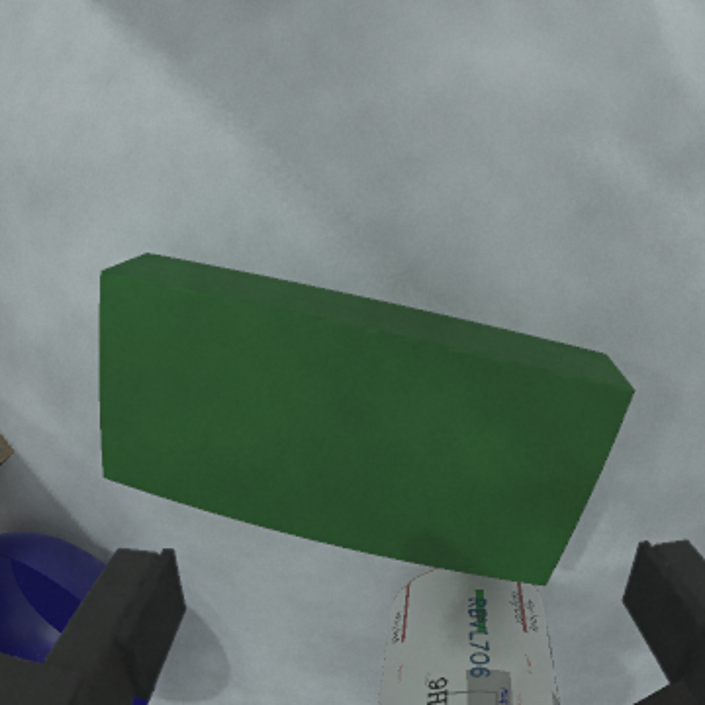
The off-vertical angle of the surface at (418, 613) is 0 degrees.
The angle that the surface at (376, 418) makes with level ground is 0 degrees.
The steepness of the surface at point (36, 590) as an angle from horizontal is 0 degrees.
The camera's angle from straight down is 22 degrees.
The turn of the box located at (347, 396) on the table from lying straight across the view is 11 degrees.
